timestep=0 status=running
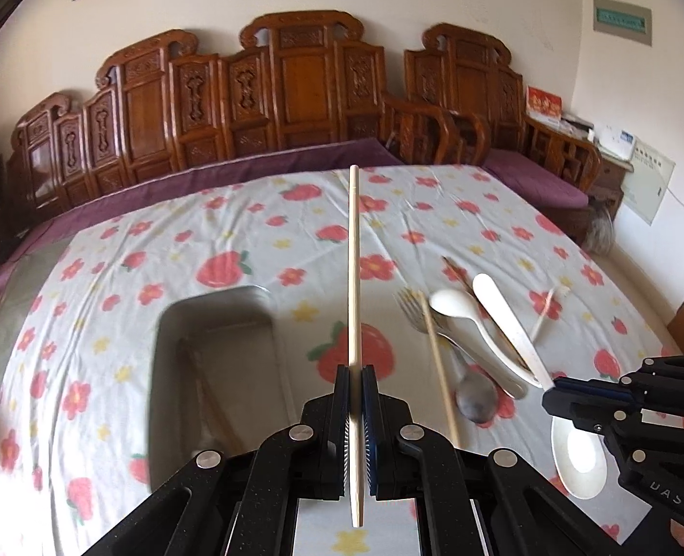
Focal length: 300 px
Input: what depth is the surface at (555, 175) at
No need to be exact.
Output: about 109 cm
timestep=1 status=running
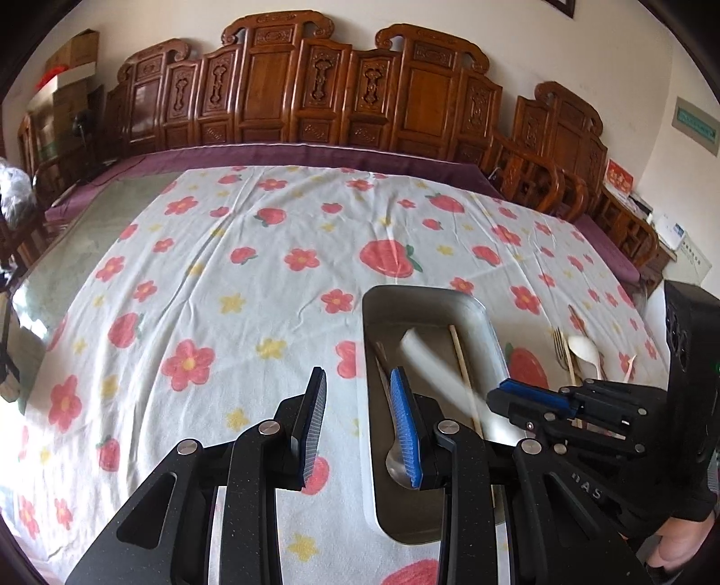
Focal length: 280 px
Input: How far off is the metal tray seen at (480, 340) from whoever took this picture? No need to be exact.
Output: about 25 cm
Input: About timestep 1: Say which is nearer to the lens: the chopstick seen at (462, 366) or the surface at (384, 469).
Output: the surface at (384, 469)
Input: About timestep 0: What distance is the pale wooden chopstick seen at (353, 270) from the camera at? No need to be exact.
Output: about 14 cm
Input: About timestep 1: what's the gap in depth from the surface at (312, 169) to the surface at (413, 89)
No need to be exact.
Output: about 36 cm
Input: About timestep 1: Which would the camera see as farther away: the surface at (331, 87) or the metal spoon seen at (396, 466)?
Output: the surface at (331, 87)
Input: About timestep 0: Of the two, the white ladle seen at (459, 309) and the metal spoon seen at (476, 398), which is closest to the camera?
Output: the metal spoon
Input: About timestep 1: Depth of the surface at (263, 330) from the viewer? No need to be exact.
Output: about 26 cm
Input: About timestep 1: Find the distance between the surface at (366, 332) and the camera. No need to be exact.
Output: about 27 cm
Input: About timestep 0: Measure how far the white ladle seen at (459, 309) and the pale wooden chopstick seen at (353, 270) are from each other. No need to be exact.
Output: about 21 cm
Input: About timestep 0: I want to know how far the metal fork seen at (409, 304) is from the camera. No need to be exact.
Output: about 34 cm
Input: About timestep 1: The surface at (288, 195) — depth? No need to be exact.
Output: about 44 cm
